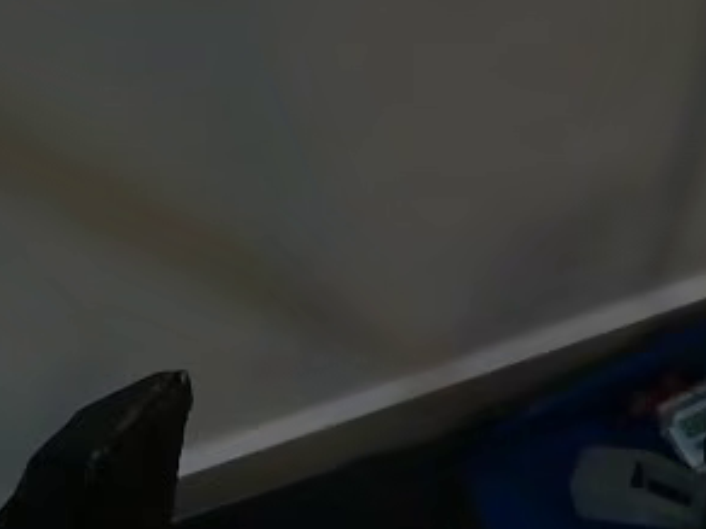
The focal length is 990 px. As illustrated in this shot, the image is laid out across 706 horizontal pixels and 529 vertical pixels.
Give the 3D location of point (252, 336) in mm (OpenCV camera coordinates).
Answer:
(-56, 41, 564)

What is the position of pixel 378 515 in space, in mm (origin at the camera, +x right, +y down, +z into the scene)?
(20, 185, 719)

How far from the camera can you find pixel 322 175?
0.46 m

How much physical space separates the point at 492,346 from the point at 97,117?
35.3 cm

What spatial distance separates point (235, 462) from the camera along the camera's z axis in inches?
26.77

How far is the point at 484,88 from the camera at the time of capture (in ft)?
1.42

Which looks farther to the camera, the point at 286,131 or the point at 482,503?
the point at 482,503

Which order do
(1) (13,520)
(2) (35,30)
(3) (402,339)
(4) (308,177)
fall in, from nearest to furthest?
(1) (13,520), (2) (35,30), (4) (308,177), (3) (402,339)

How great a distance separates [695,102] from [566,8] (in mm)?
115

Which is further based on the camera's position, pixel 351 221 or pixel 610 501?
pixel 610 501

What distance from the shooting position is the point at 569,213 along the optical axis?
1.782ft

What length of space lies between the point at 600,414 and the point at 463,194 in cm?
28.4

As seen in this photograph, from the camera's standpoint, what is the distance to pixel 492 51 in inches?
16.37

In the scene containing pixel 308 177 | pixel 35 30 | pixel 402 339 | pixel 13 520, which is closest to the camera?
pixel 13 520

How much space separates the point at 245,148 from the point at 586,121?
0.544 ft

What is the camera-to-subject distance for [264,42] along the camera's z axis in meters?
0.38

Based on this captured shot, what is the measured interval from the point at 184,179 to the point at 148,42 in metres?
0.08

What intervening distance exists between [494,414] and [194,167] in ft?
1.24

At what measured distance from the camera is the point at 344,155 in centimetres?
44.7

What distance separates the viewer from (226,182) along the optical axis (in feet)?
1.45

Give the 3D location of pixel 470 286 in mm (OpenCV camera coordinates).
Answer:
(71, 13, 585)

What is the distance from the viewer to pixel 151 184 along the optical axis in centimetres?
43.1
